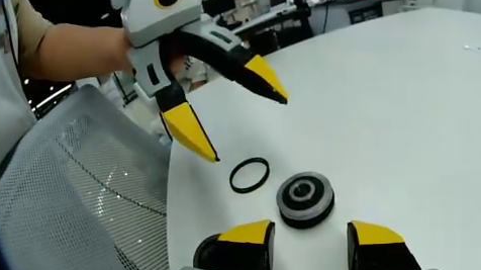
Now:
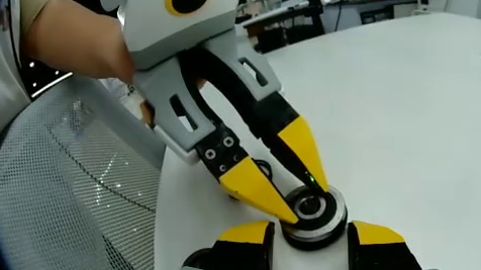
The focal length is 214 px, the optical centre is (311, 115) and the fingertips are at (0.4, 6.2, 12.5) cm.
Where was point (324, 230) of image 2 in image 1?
[315, 209]
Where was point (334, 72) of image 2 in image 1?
[324, 72]
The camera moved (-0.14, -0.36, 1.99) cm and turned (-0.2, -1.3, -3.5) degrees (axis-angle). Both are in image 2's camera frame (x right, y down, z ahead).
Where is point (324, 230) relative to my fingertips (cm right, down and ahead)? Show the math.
Same point in image 1: (315, 209)
Lens distortion: too large to triangulate
Estimated depth ≈ 10.6 cm
Right of the camera ≈ 0.7 cm
Down from the camera ≈ 6.3 cm
Offset = (right, down, depth) - fingertips = (0.7, 6.3, 10.6) - (0.4, 6.2, 12.5) = (0.3, 0.1, -1.9) cm
Would closing now pinch that exact spot? yes
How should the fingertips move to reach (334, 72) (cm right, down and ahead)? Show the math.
Same point in image 1: (324, 72)
Lens distortion: small
Without the rotation = (324, 72) rotated by (0.2, 1.3, 3.5) degrees = (332, 72)
Disparity in x = 332 - 334 = -2 px, too small to triangulate
Estimated depth ≈ 34.2 cm
Right of the camera ≈ 3.9 cm
Down from the camera ≈ -7.1 cm
Offset = (right, down, depth) - fingertips = (3.9, -7.1, 34.2) - (0.4, 6.2, 12.5) = (3.5, -13.3, 21.7) cm
Would closing now pinch that exact spot? no
